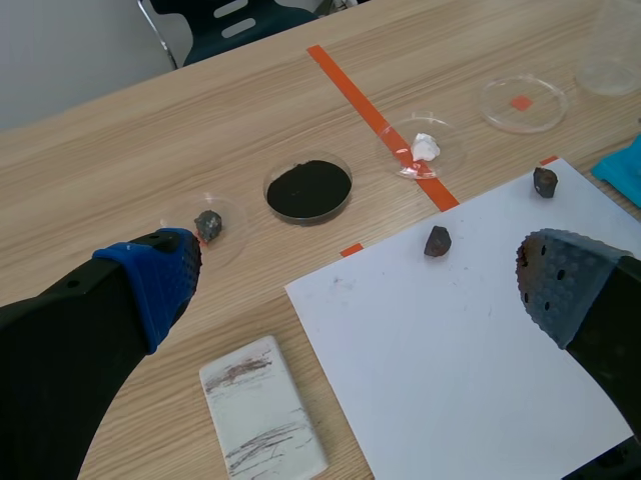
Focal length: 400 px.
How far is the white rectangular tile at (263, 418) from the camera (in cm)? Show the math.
True size ≈ 6.1 cm
Edges: (217, 438), (301, 402)
Size in pixels = sqrt((301 - 217)^2 + (438 - 402)^2) = 91 px
Distance = focal length * true size / size in pixels = 400 * 6.1 / 91 = 26.8 cm
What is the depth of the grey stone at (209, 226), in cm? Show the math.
True size ≈ 2.9 cm
Edges: (205, 210), (213, 240)
Size in pixels = sqrt((213 - 205)^2 + (240 - 210)^2) = 31 px
Distance = focal length * true size / size in pixels = 400 * 2.9 / 31 = 37.4 cm
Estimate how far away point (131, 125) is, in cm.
49.0
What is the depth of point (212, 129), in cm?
46.7
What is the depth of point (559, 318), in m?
0.092
